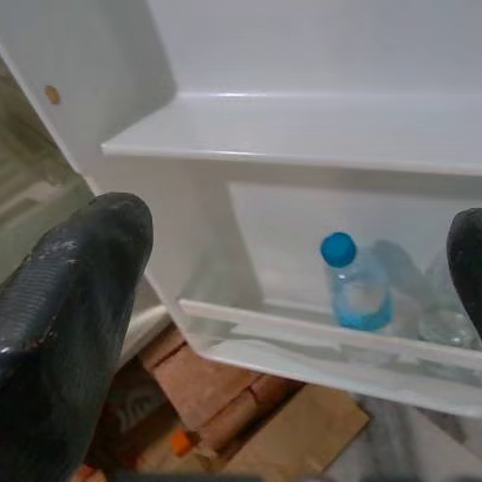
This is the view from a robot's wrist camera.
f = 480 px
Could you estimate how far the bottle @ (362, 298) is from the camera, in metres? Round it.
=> 0.45
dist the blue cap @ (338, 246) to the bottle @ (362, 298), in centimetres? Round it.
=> 7
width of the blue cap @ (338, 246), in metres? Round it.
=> 0.03
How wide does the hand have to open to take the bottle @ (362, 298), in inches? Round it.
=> 2
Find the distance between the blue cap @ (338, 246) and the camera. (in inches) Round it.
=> 17
